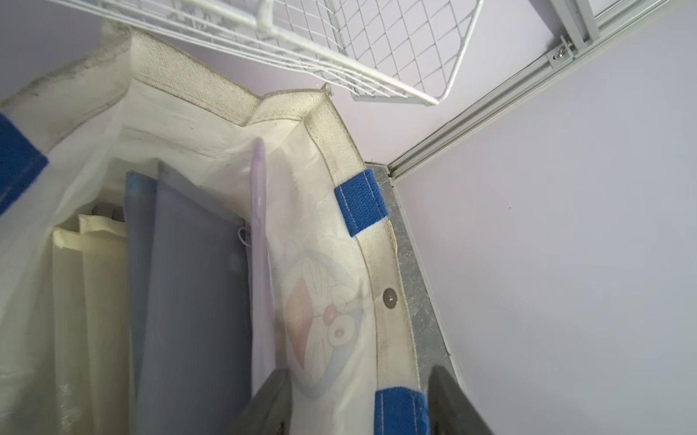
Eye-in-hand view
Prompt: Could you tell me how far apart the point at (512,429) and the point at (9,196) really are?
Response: 74.6 centimeters

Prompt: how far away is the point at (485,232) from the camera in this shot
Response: 57.2 centimeters

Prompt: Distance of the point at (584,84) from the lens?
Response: 45.8 centimeters

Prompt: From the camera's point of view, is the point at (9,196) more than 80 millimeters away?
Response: yes

